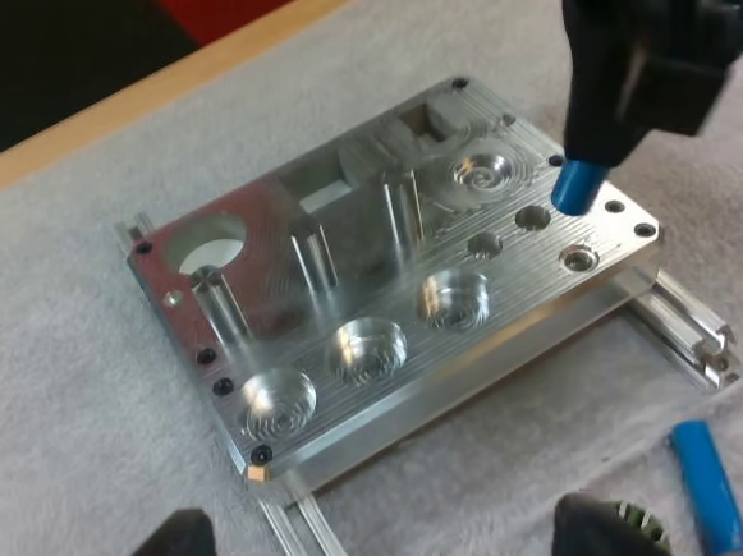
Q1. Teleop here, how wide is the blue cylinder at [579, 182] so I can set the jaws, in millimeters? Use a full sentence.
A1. To fit around the blue cylinder at [579, 182], the fingers should spread 16 mm.

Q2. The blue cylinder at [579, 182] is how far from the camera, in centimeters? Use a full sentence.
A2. The range from the camera to the blue cylinder at [579, 182] is 30.0 cm.

